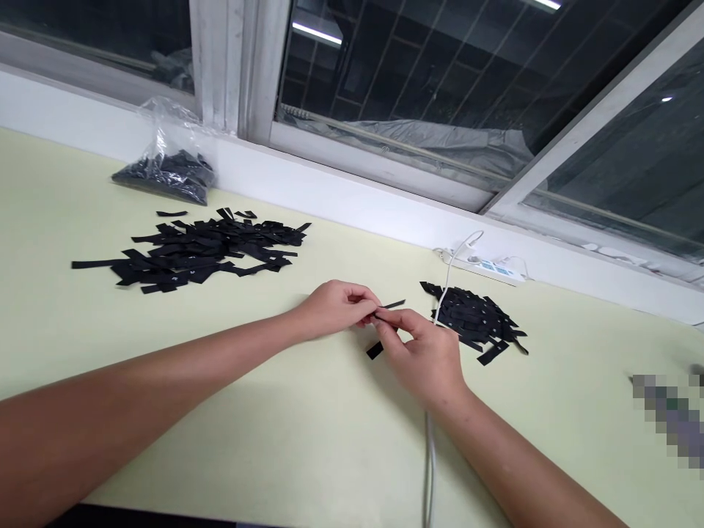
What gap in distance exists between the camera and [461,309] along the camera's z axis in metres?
0.433

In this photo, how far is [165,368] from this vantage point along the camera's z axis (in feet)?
0.577

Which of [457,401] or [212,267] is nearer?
[457,401]

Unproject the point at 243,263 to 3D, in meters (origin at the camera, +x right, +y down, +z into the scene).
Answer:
(-0.176, 0.000, 0.380)

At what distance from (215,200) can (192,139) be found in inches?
6.74

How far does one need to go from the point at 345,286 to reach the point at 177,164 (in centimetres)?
48.9

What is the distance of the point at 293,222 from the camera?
1.770 feet

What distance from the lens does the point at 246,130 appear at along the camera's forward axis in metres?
0.579

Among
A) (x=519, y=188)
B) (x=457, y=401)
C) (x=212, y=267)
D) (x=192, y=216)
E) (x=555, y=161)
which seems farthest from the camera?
(x=519, y=188)

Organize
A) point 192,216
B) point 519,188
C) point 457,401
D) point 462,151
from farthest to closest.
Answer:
1. point 462,151
2. point 519,188
3. point 192,216
4. point 457,401

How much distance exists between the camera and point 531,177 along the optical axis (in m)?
0.566

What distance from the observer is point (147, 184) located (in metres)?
0.457

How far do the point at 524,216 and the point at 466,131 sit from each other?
0.379m

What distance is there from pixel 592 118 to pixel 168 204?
0.867 m

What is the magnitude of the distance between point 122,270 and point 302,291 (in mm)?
233

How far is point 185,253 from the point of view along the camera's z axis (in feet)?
1.127

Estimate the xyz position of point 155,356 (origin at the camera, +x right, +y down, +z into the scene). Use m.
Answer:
(-0.152, 0.096, 0.183)

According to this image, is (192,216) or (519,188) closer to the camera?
(192,216)

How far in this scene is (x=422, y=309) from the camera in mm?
420

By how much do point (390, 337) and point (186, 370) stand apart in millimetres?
190

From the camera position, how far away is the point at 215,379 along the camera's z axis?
0.633ft

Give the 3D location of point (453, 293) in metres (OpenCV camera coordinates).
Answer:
(0.201, 0.079, 0.464)

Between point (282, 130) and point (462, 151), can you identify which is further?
point (462, 151)
